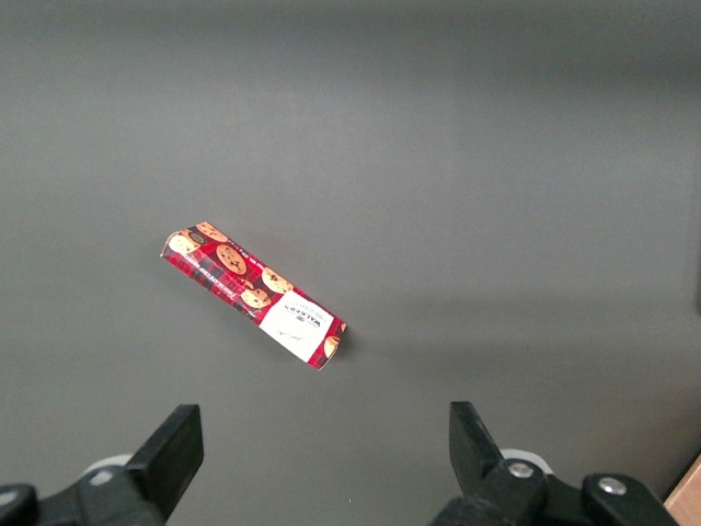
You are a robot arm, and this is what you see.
From this vantage point, how far off is point (x=398, y=385)?

57.9 cm.

What's the straight distance from point (x=505, y=112) over to point (x=398, y=385)?

37.6 cm.

Looking at this photo, what's the depth of point (x=102, y=247)?

54.5 cm.

How far off is point (x=102, y=247) from point (x=558, y=179)?

58.6 cm.

I'd like the distance from the camera to point (x=505, y=112).

51.5 cm.

Say the depth of point (x=232, y=87).

51.4 cm.

Is point (x=49, y=255) at less than 100 cm from the camera? Answer yes or no.

Yes.

Point (x=623, y=322) — depth?

56.0 cm.

